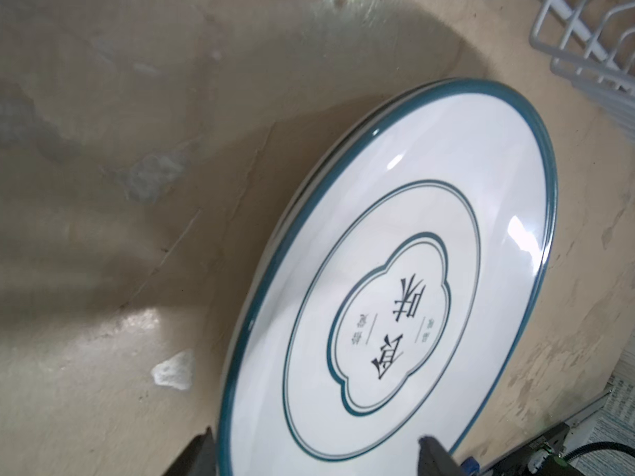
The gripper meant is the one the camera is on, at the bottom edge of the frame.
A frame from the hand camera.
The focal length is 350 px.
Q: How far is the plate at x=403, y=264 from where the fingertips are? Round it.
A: 4 in
